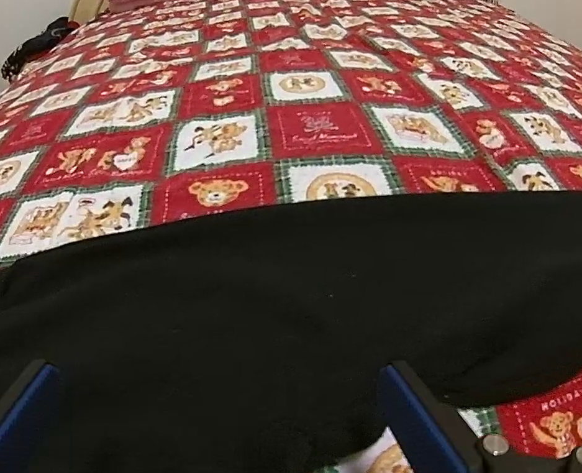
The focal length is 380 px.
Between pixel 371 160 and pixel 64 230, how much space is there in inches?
9.47

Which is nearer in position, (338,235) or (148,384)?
(148,384)

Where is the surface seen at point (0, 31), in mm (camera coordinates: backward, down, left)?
(-1233, -1036, 1324)

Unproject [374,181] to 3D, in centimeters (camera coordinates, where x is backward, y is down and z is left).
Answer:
(-27.4, -4.0, -6.2)

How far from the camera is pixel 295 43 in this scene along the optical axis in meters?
0.538

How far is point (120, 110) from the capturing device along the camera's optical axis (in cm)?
39.3

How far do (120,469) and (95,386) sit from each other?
0.151 ft

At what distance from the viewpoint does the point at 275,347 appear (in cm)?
17.8

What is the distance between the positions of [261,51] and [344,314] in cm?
43.9

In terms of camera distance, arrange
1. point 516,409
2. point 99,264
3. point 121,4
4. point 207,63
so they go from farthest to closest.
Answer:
1. point 121,4
2. point 207,63
3. point 99,264
4. point 516,409

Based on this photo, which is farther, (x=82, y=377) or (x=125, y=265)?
(x=125, y=265)

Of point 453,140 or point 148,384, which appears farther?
point 453,140

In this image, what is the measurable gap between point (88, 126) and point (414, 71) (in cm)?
40.4

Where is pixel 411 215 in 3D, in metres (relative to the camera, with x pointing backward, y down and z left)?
(-0.241, -0.014, -0.079)

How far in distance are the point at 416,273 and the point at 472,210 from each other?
7.6 centimetres

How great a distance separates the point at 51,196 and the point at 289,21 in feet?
1.899

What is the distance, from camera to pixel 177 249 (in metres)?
0.224

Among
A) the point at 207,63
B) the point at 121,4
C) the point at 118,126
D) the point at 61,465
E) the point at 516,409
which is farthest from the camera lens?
the point at 121,4

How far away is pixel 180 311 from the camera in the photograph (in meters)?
0.191

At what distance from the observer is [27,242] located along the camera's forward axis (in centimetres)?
24.1

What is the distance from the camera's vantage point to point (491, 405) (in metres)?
0.155

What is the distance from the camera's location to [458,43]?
1.861 feet

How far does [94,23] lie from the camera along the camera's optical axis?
97.4 cm
